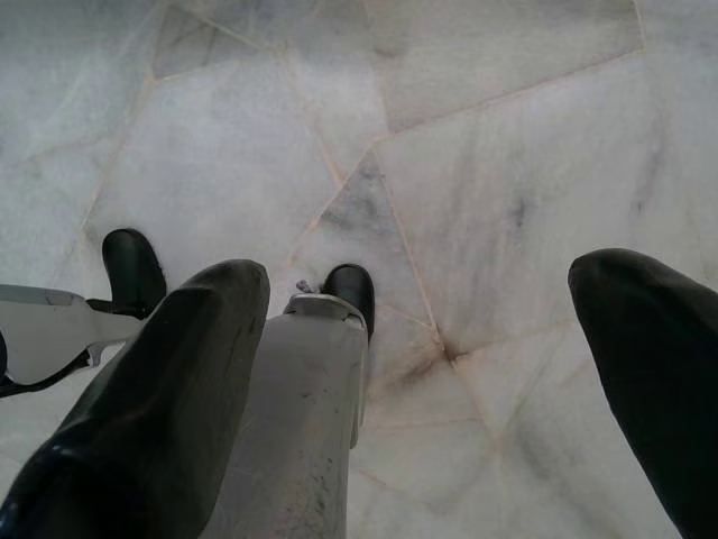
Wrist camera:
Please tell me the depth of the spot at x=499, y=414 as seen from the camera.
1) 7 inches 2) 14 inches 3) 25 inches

3) 25 inches

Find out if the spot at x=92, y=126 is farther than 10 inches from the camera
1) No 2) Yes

2) Yes

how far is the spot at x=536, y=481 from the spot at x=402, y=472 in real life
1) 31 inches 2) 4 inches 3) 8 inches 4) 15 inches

3) 8 inches

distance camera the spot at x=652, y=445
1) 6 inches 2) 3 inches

2) 3 inches

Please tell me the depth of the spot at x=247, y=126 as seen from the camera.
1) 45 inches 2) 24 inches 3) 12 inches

2) 24 inches

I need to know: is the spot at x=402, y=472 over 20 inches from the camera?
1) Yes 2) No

1) Yes

